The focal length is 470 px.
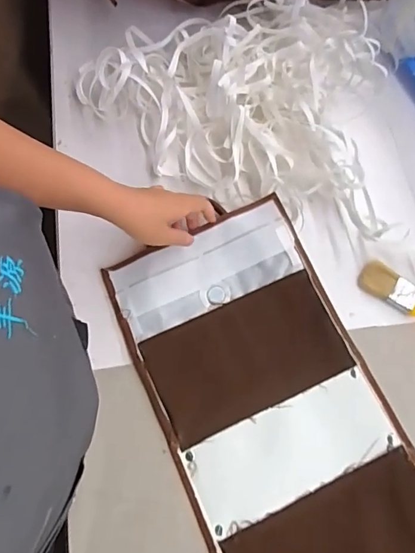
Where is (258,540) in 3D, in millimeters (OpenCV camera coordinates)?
(50, 256, 490)

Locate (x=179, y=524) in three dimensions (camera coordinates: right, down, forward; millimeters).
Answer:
(-29, 244, 495)

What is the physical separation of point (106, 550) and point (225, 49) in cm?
59.1

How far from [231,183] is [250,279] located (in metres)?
0.129

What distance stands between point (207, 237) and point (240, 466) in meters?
0.254

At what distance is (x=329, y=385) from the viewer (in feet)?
1.742

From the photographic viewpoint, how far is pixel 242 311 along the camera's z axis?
552 mm

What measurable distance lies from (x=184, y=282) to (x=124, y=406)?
0.500 ft

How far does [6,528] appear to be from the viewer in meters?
0.214

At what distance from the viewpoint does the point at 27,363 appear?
0.751 feet

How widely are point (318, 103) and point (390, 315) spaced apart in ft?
0.924

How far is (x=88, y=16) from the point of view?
2.315ft

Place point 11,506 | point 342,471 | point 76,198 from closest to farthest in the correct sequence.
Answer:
point 11,506 → point 76,198 → point 342,471

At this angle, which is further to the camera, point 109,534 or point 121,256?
point 121,256

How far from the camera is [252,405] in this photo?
0.527m

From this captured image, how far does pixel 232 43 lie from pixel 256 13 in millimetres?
104

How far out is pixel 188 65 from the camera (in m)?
0.640

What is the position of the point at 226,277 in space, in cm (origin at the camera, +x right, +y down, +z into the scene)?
(2.3, -0.4, 55.9)

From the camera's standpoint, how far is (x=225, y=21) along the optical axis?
1.897ft

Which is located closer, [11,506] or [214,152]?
[11,506]

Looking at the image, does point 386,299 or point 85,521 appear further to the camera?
point 386,299

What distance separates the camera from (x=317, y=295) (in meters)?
0.549

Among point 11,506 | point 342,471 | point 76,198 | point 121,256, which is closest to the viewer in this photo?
point 11,506
